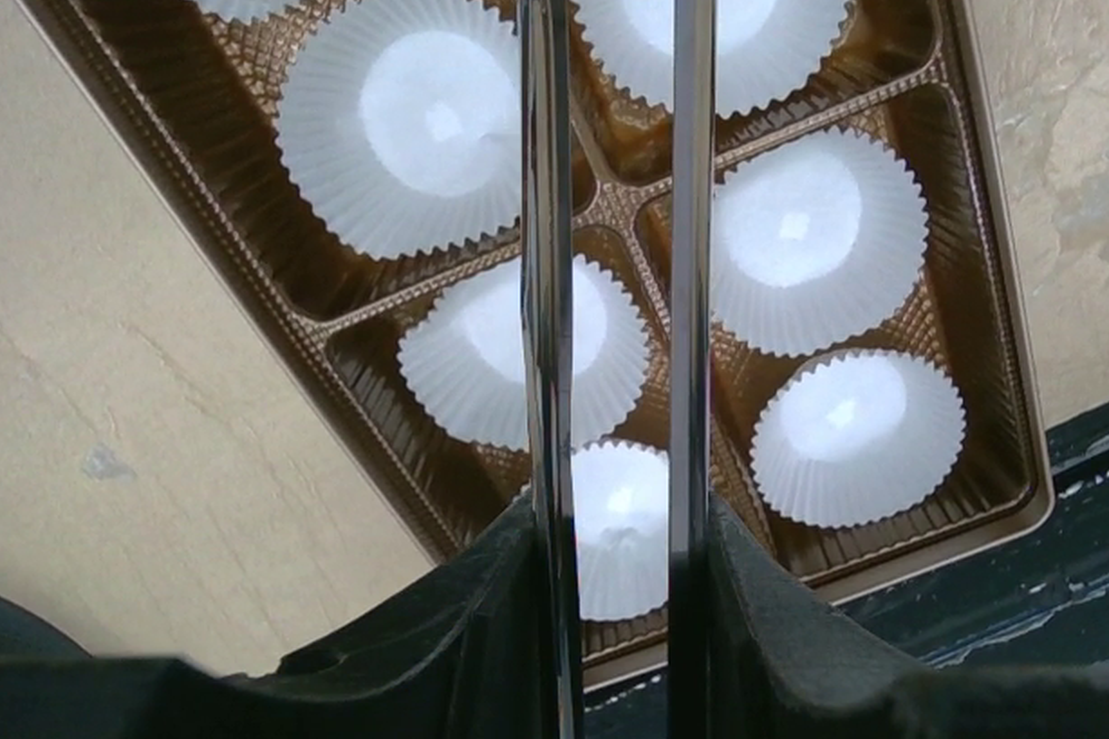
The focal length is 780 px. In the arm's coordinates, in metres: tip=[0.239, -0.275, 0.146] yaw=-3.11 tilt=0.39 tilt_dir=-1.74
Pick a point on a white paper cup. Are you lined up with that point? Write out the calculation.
White paper cup: pixel (400, 98)
Going straight down, the gripper lands at: (613, 298)
Gap right in the image ≈ -0.060 m
Gap up in the image ≈ 0.059 m
Image right, in the arm's axes = (cos(yaw), sin(yaw)) = (cos(-3.11), sin(-3.11)) = (-1.000, -0.032)
Image up, in the arm's axes = (-sin(yaw), cos(yaw)) = (0.032, -1.000)
Move = gap right * image right + gap up * image up = -0.060 * (-1.000, -0.032) + 0.059 * (0.032, -1.000) = (0.062, -0.057) m
Target = tip + move = (0.239, -0.275) + (0.062, -0.057) = (0.301, -0.332) m
Length of the move = sqrt(0.062^2 + (-0.057)^2) = 0.084 m
Lined up (within 0.02 m)? 0.084 >= 0.02, so no
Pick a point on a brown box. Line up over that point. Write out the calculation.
Brown box: pixel (181, 73)
Going straight down, the gripper lands at: (613, 298)
Gap right in the image ≈ -0.110 m
Gap up in the image ≈ 0.069 m
Image right, in the arm's axes = (cos(yaw), sin(yaw)) = (cos(-3.11), sin(-3.11)) = (-1.000, -0.032)
Image up, in the arm's axes = (-sin(yaw), cos(yaw)) = (0.032, -1.000)
Move = gap right * image right + gap up * image up = -0.110 * (-1.000, -0.032) + 0.069 * (0.032, -1.000) = (0.112, -0.065) m
Target = tip + move = (0.239, -0.275) + (0.112, -0.065) = (0.351, -0.340) m
Length of the move = sqrt(0.112^2 + (-0.065)^2) = 0.129 m
Lined up before moving (within 0.02 m)? 0.129 >= 0.02, so no
